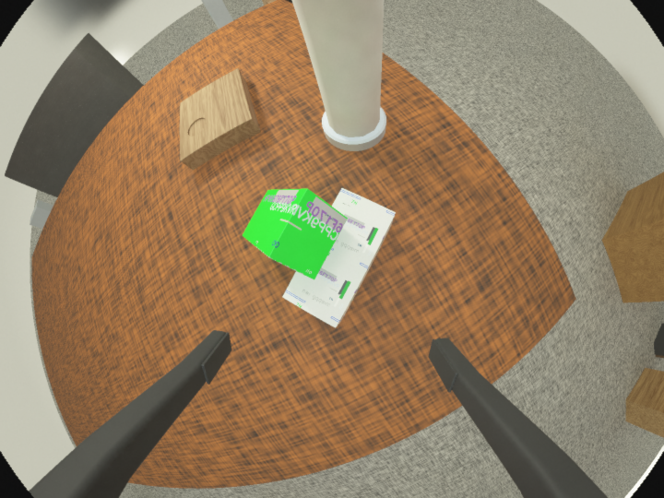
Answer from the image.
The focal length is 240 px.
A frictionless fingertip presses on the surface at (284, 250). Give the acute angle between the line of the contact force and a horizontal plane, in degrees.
43°.

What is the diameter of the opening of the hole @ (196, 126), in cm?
3.8 centimeters.

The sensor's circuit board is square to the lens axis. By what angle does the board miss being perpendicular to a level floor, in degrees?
77°.

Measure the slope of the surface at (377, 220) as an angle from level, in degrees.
0°.

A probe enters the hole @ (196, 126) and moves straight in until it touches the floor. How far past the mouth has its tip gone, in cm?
0.3 centimeters.

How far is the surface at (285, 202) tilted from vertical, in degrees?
47°.

